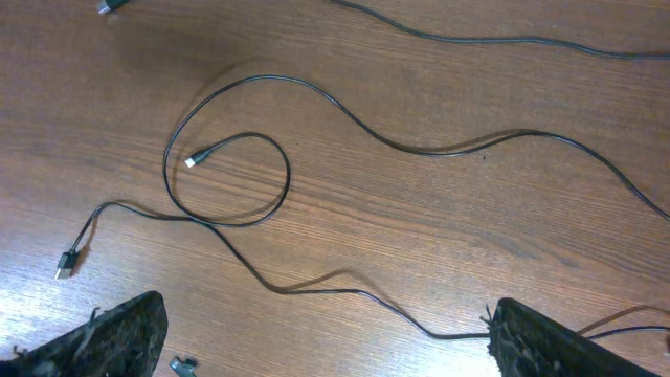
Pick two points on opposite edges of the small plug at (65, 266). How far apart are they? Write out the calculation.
Real span ≈ 3.3 cm
Endpoints: (60, 278), (72, 250)
Span in pixels = sqrt((72 - 60)^2 + (278 - 250)^2) = 30 px
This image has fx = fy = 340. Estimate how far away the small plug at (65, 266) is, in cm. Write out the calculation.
Distance from the camera = focal length * real span / span in pixels = 340 * 3.3 / 30 = 37.4 cm
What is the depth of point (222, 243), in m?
0.353
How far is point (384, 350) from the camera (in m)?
0.333
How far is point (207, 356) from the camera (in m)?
0.344
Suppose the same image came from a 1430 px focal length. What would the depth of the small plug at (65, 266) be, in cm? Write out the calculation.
Distance from the camera = focal length * real span / span in pixels = 1430 * 3.3 / 30 = 157.3 cm
